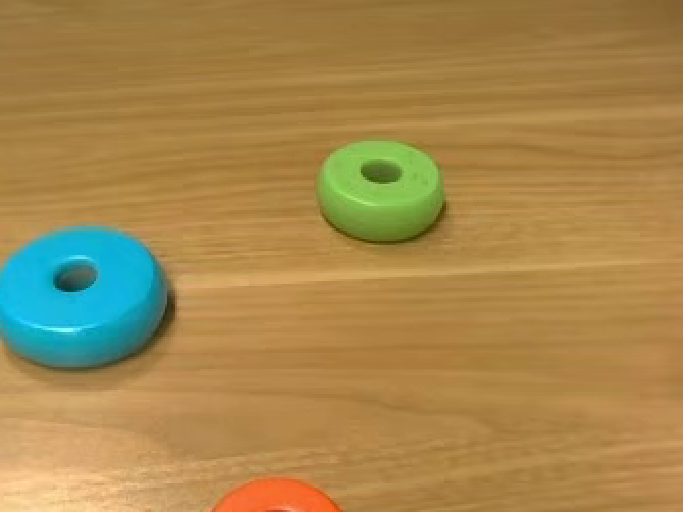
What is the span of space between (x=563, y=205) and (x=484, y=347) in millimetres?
99

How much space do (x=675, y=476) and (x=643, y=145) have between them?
7.62 inches

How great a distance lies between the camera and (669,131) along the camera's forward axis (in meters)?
0.411

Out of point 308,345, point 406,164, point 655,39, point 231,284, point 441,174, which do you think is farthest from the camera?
point 655,39

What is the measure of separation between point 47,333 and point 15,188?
4.56 inches

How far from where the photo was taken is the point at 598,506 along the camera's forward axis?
0.243 m

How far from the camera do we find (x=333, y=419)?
0.855ft

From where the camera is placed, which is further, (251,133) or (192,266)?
(251,133)

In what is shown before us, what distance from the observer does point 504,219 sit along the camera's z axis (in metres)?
0.349

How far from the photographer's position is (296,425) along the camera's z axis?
0.846ft

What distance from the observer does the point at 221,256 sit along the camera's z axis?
12.62 inches

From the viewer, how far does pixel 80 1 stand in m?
0.499

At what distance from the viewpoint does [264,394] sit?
267mm

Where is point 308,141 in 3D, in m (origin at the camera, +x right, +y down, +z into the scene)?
(-0.016, -0.054, 0.388)

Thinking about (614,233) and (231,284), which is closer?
(231,284)

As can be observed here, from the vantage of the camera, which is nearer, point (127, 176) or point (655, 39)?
point (127, 176)

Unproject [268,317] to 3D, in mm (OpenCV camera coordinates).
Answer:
(-27, 23, 295)

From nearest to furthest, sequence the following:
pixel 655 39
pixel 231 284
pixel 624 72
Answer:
pixel 231 284, pixel 624 72, pixel 655 39

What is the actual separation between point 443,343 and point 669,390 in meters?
0.077

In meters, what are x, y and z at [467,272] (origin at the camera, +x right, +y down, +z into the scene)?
(0.049, 0.007, 0.322)

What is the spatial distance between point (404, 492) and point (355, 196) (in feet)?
0.417

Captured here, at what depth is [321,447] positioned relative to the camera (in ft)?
0.825

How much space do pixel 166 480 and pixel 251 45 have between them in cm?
29.1
